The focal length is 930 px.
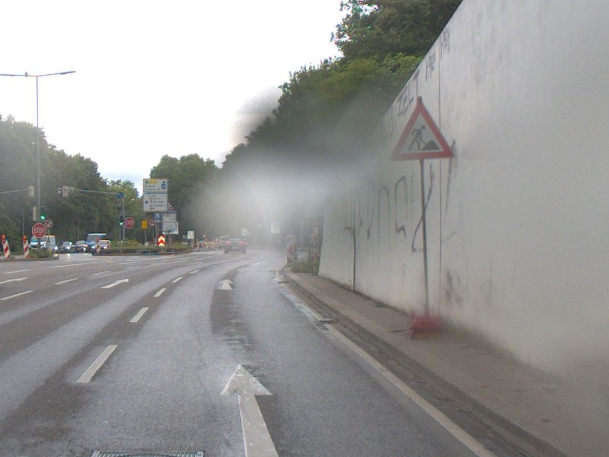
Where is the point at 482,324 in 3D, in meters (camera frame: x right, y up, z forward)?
(2.10, -1.08, 11.30)

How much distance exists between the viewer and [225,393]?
8635mm

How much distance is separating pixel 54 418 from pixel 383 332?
20.3ft

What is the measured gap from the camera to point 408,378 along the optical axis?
9778mm

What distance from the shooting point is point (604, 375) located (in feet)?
25.9

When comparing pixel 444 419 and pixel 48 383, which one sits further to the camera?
pixel 48 383

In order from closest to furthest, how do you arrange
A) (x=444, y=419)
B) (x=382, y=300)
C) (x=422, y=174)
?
(x=444, y=419) < (x=422, y=174) < (x=382, y=300)

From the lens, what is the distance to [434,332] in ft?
39.6

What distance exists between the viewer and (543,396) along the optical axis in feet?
26.3

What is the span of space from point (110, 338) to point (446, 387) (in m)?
5.53

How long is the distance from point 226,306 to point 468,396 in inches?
419

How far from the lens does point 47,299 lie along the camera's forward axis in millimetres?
19314

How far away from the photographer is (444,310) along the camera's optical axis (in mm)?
13029

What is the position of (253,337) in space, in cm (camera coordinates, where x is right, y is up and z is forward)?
(-73, -147, 1323)

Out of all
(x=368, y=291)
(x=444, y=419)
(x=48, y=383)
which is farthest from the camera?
(x=368, y=291)

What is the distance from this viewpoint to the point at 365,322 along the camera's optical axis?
46.1 ft

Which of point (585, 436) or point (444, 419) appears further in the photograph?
point (444, 419)

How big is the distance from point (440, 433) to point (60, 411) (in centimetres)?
312

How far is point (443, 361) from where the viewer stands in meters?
9.87

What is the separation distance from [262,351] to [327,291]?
9523 mm

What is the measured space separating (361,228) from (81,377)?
38.2ft

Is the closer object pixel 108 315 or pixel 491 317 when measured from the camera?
pixel 491 317

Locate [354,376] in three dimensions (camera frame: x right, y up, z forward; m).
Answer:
(0.52, -1.48, 9.90)
